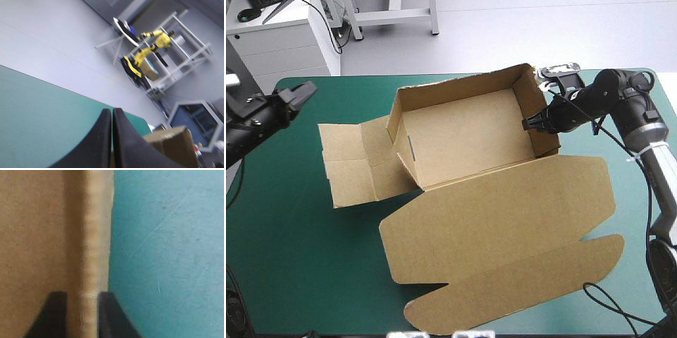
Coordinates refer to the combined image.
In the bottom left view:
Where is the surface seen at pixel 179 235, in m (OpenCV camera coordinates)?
(0.047, -0.013, 0.305)

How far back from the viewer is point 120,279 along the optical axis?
305mm

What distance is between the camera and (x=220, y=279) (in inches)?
11.85

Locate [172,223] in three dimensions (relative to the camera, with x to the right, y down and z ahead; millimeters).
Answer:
(43, -22, 306)

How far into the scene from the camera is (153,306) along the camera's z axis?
0.30m

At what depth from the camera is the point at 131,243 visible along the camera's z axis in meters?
0.31

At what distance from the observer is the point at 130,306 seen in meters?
0.30

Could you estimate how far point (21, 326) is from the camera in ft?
0.57

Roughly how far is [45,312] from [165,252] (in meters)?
0.21

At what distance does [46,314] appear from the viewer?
0.10 m

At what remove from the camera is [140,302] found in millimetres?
303

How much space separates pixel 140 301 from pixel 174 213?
0.218 ft

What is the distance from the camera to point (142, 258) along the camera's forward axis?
1.001ft

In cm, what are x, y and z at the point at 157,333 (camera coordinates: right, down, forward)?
(3.0, 5.3, 30.1)
